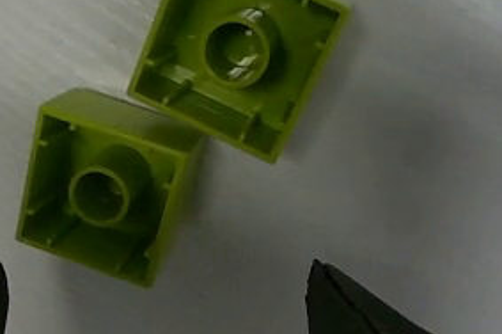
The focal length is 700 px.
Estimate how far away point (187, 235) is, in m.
0.166
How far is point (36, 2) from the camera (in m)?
0.155
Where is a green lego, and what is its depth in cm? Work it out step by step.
Position in the image: (242, 39)
Endpoints: (157, 14), (310, 84)
Size in the image = sqrt((310 - 157)^2 + (84 - 14)^2) = 168 px
Real size ≈ 3.1 cm
Depth = focal length * real size / size in the image = 700 * 3.1 / 168 = 12.9 cm
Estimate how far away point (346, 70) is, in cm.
14.4
